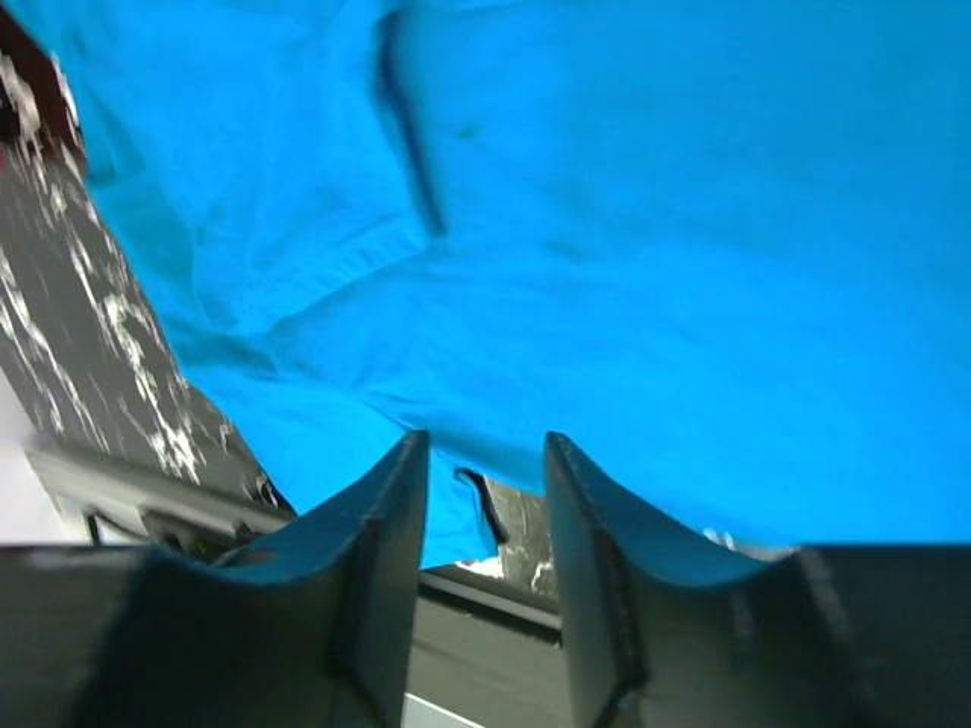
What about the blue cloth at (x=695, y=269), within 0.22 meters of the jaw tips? yes
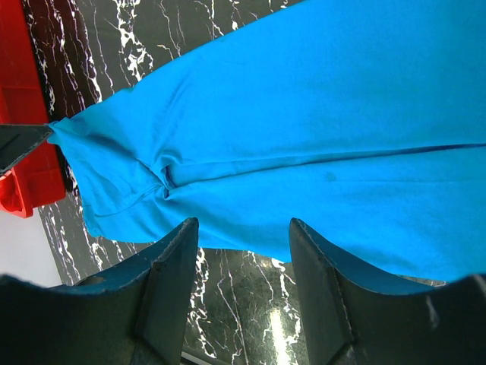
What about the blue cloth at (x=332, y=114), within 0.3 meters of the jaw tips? yes
